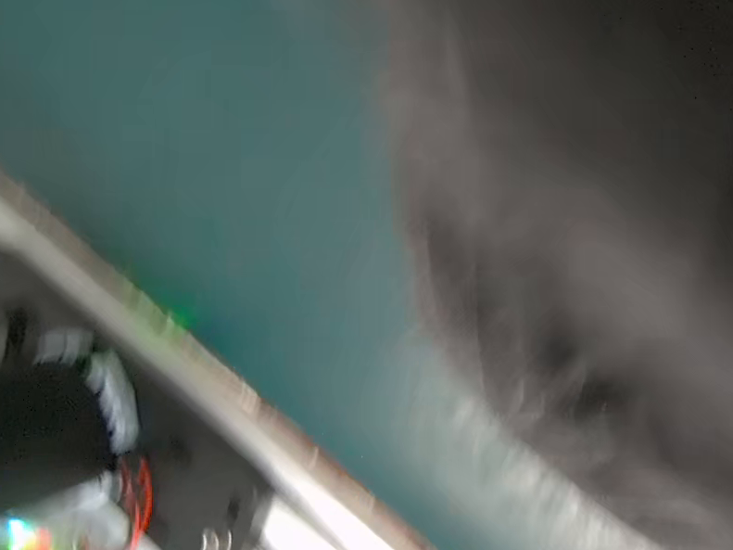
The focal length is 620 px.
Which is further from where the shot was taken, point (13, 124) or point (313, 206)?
point (13, 124)

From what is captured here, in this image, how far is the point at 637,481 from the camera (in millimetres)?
175

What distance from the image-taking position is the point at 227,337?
268 millimetres

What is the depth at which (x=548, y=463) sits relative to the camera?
0.192m

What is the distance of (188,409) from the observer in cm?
27.2

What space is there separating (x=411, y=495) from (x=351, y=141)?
120mm

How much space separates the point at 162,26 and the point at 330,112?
84 millimetres

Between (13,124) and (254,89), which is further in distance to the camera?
(13,124)

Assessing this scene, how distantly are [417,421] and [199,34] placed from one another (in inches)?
6.19

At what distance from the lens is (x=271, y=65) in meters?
0.240

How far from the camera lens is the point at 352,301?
23.1cm

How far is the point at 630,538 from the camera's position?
17.8 centimetres

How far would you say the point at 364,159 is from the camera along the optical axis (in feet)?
0.727

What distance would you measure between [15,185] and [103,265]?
65 millimetres

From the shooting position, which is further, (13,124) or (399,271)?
(13,124)

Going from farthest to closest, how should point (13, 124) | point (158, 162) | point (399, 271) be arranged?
1. point (13, 124)
2. point (158, 162)
3. point (399, 271)

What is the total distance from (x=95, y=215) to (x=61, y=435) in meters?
0.096

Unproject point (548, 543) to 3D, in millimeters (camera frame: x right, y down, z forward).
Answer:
(61, 84, 195)

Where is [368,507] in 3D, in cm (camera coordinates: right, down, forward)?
(0.2, 8.4, 23.6)

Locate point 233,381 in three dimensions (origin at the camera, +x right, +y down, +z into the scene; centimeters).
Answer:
(-5.2, 4.2, 26.9)

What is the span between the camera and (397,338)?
221 millimetres

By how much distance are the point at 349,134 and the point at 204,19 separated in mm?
75

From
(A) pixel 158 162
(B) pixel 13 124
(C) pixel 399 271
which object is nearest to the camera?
(C) pixel 399 271
